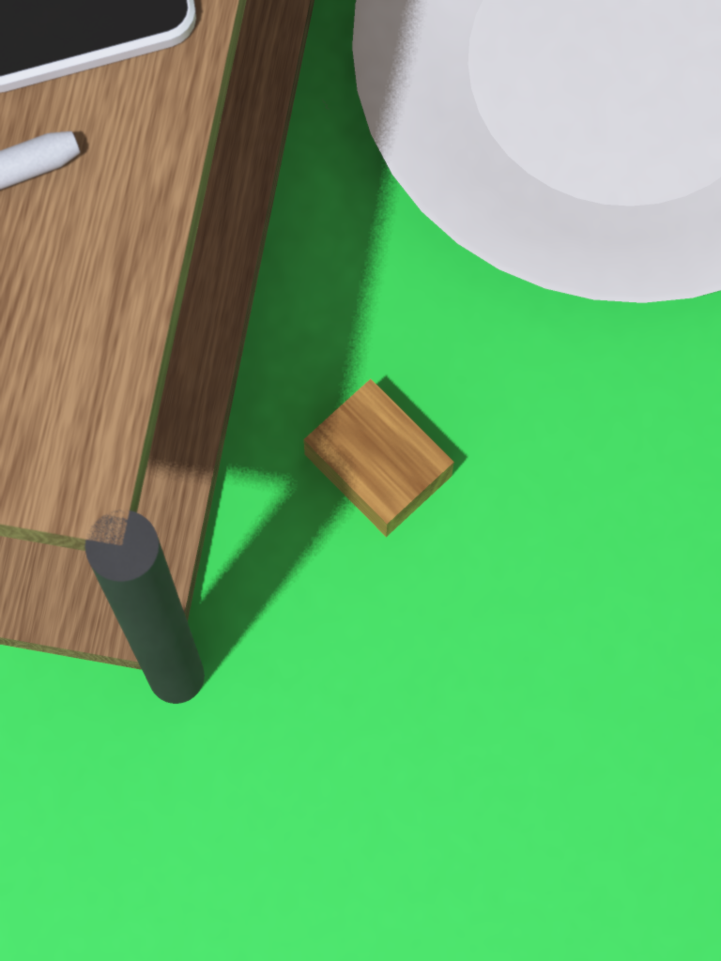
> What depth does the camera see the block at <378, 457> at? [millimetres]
861
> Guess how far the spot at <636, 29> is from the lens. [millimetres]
928
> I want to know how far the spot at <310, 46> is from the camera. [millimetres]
930
